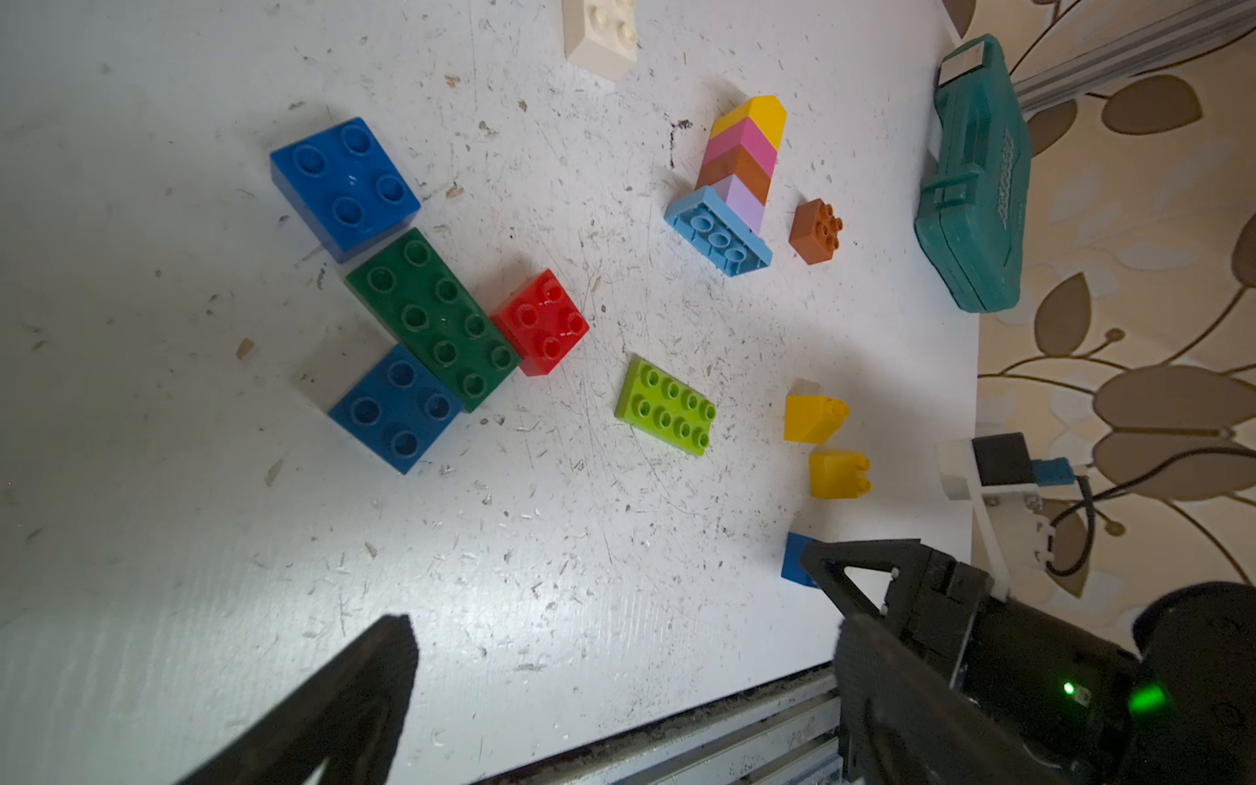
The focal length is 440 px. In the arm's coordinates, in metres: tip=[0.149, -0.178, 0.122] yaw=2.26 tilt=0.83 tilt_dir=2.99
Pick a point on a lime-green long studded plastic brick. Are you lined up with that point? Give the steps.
Lime-green long studded plastic brick: pixel (660, 404)
Spot straight below the gripper: (455, 531)
Gap right in the picture ~ 0.103 m
Gap up in the picture ~ 0.050 m
Picture right, in the arm's axes = (cos(yaw), sin(yaw)) = (cos(2.26), sin(2.26)) = (-0.636, 0.772)
Picture up, in the arm's axes = (-sin(yaw), cos(yaw)) = (-0.772, -0.636)
Move = gap right * picture right + gap up * picture up = 0.103 * (-0.636, 0.772) + 0.050 * (-0.772, -0.636) = (-0.104, 0.048) m
Goal = tip + move = (0.149, -0.178) + (-0.104, 0.048) = (0.045, -0.130) m
Distance to move = sqrt((-0.104)**2 + 0.048**2) = 0.115 m
Lined up (within 0.02 m)? 0.115 >= 0.02, so no
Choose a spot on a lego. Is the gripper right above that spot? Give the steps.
Lego: pixel (333, 173)
Spot straight below the gripper: (455, 531)
Gap right in the picture ~ -0.048 m
Gap up in the picture ~ 0.120 m
Picture right, in the arm's axes = (cos(yaw), sin(yaw)) = (cos(2.26), sin(2.26)) = (-0.636, 0.772)
Picture up, in the arm's axes = (-sin(yaw), cos(yaw)) = (-0.772, -0.636)
Move = gap right * picture right + gap up * picture up = -0.048 * (-0.636, 0.772) + 0.120 * (-0.772, -0.636) = (-0.062, -0.113) m
Goal = tip + move = (0.149, -0.178) + (-0.062, -0.113) = (0.087, -0.291) m
Distance to move = sqrt((-0.062)**2 + (-0.113)**2) = 0.129 m
Lined up (within 0.02 m)? 0.129 >= 0.02, so no
